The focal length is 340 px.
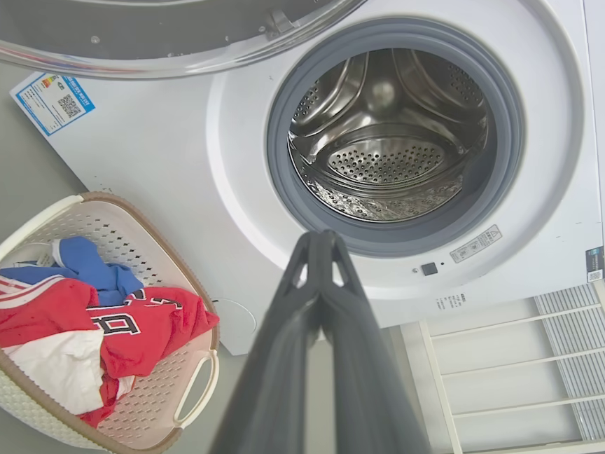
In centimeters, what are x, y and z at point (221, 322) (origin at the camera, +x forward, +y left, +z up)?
(71.1, 16.2, -19.2)

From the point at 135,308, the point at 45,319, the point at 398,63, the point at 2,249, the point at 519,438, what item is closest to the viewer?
the point at 2,249

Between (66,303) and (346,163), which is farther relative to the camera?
(346,163)

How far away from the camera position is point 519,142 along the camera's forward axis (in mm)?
416

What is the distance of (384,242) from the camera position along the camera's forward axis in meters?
0.557

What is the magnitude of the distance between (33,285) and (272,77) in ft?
1.219

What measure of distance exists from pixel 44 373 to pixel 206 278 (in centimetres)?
28.4

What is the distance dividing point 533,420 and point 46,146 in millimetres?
2438

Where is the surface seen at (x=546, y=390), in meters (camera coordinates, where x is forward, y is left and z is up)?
(1.802, -1.372, -0.929)

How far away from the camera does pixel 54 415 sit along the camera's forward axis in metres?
0.344

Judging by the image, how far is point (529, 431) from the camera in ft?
5.934

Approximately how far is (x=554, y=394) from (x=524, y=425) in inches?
9.79

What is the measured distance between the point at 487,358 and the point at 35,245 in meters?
2.220

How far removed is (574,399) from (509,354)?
1.269 feet

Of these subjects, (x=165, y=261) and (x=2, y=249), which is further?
(x=165, y=261)

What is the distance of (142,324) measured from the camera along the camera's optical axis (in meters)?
0.468

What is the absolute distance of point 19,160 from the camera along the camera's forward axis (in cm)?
52.5

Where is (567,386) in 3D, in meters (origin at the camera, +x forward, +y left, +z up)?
(1.761, -1.472, -0.895)

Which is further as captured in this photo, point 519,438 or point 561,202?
point 519,438

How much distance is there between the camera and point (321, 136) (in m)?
0.854

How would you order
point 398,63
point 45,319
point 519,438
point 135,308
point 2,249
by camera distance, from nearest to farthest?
point 2,249 < point 45,319 < point 135,308 < point 398,63 < point 519,438

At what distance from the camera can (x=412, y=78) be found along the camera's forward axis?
2.384 ft

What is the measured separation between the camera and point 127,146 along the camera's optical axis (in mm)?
515
